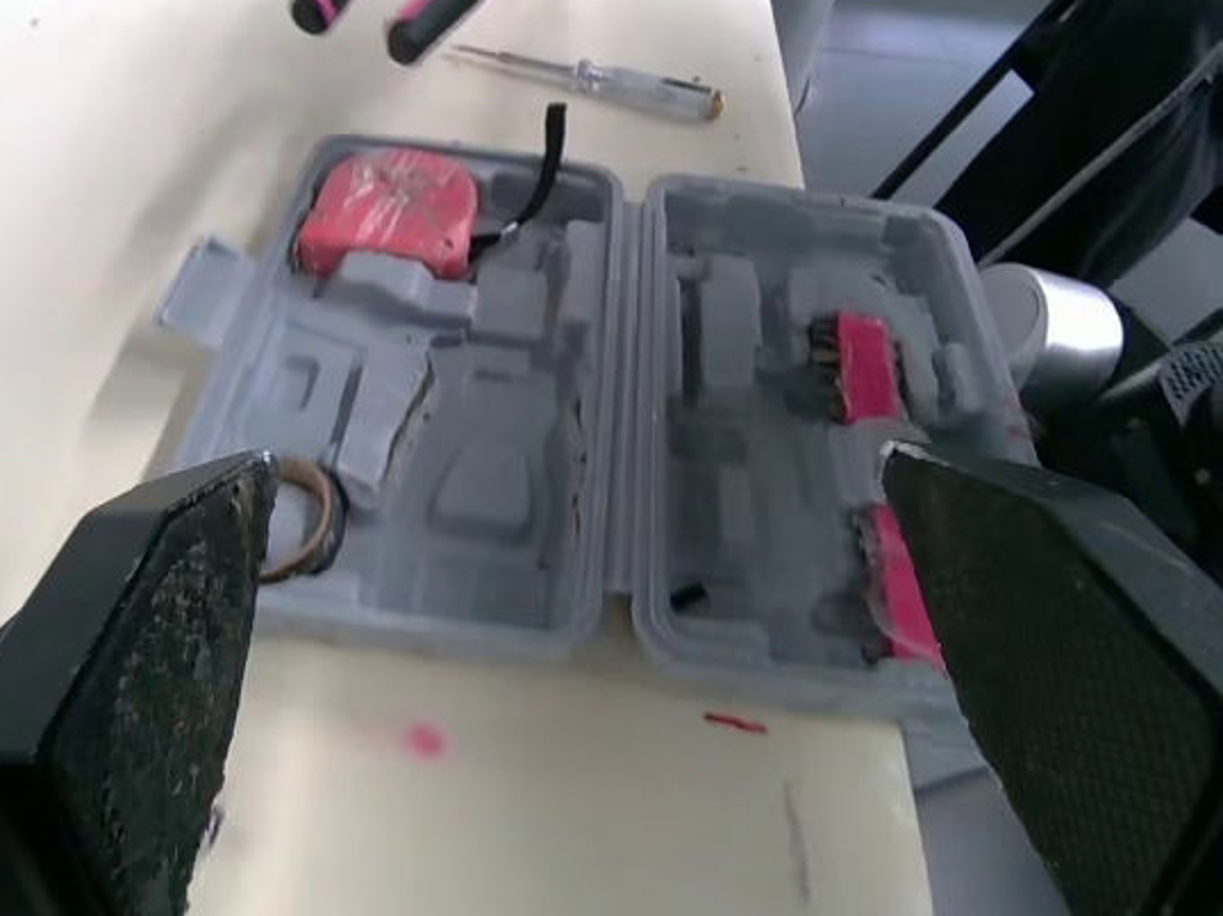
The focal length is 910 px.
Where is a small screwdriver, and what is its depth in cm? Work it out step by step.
Position in the image: (674, 98)
Endpoints: (454, 51), (721, 108)
Size in the image = √((721 - 454)² + (108 - 51)²) = 273 px
True size ≈ 12.9 cm
Distance = focal length · true size / size in the image = 910 · 12.9 / 273 = 43.0 cm
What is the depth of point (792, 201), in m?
0.337
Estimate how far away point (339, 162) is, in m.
0.339
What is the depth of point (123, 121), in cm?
38.4
